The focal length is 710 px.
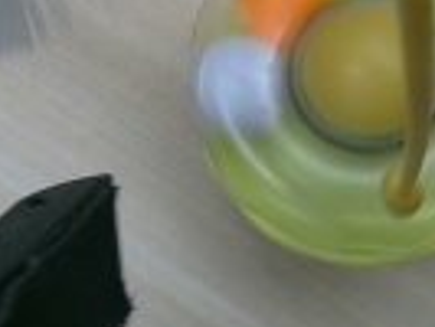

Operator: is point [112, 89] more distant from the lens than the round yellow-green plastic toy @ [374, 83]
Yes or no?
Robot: yes
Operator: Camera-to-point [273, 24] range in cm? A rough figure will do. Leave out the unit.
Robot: 17
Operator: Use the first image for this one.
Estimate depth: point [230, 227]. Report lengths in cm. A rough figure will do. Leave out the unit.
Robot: 21
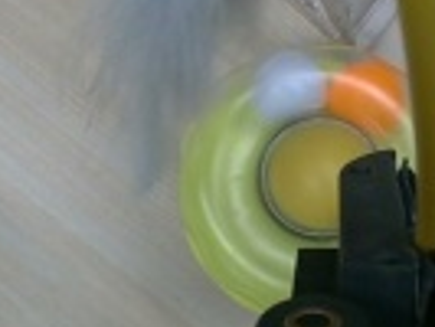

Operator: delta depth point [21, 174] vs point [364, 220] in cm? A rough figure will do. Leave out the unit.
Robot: 20
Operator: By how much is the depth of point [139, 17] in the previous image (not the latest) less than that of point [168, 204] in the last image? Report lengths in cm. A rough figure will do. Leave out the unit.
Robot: 7
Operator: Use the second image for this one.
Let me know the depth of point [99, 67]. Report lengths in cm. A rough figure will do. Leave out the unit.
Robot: 29
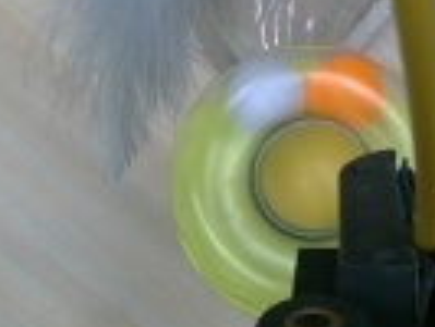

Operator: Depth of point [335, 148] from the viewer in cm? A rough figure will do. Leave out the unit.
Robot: 16
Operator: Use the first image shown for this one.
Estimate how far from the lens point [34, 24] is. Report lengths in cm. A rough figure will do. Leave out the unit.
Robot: 22
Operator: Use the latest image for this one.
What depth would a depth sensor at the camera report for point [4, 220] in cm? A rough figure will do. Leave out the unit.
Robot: 38
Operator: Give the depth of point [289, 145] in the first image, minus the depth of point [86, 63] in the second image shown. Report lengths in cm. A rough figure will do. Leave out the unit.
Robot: -13
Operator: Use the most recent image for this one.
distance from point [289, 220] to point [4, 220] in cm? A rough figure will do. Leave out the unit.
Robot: 25
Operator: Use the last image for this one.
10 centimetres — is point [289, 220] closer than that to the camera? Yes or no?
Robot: no
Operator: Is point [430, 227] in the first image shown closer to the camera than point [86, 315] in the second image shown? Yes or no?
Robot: yes
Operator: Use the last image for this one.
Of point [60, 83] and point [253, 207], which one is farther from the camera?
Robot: point [60, 83]
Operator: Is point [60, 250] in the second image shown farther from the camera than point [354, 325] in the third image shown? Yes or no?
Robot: yes
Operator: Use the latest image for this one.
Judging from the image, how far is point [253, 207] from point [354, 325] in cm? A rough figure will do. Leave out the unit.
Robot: 9
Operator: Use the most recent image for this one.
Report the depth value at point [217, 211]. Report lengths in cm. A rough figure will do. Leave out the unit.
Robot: 17
